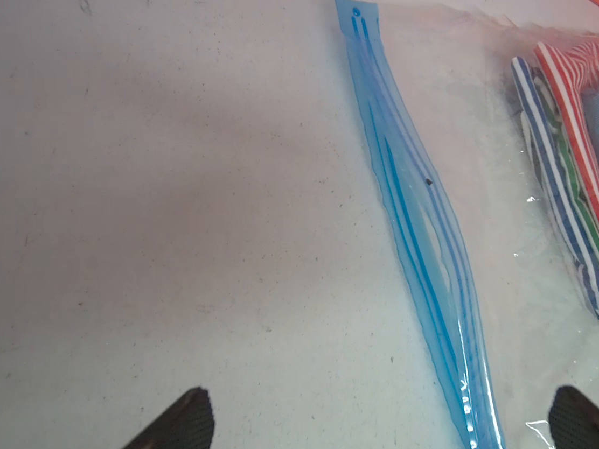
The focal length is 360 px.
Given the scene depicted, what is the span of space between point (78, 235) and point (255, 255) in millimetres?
70

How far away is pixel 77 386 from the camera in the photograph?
0.161 meters

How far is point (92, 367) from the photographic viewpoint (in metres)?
0.163

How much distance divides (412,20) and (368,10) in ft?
0.124

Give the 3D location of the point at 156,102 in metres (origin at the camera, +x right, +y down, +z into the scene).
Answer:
(-0.065, -0.055, 0.189)

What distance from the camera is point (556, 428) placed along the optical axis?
8.1 centimetres

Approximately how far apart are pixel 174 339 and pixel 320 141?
0.118 m

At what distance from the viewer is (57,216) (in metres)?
0.170

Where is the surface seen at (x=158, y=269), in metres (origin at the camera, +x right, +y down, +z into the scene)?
(-0.058, 0.018, 0.176)

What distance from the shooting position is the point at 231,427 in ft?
0.564

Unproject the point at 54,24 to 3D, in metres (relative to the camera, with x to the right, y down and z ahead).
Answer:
(-0.104, -0.083, 0.183)

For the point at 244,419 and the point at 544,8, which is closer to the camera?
the point at 244,419

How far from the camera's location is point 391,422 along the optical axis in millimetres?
192

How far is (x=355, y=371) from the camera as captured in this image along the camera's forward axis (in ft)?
0.627

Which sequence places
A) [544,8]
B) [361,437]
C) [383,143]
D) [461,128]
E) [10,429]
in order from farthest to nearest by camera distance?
[544,8] > [461,128] > [383,143] > [361,437] > [10,429]

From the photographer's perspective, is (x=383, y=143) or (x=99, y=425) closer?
(x=99, y=425)

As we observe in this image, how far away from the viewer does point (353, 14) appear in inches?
9.26

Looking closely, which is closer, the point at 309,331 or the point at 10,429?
the point at 10,429

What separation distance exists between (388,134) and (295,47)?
75 mm

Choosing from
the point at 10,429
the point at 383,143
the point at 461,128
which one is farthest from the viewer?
the point at 461,128

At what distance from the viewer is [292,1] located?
0.223 meters

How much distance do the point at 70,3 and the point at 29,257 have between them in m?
0.108

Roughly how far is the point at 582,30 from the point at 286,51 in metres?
0.351
